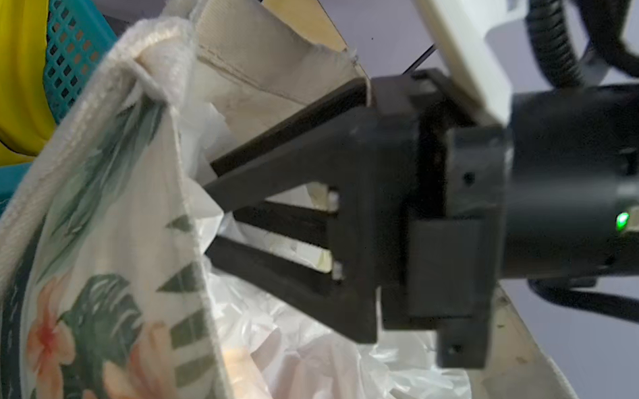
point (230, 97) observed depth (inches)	7.5
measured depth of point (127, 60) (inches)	4.5
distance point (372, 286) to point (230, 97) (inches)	3.9
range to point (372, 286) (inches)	5.4
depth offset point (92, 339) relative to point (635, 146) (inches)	-1.2
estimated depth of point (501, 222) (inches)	4.6
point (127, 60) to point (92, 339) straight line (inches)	2.6
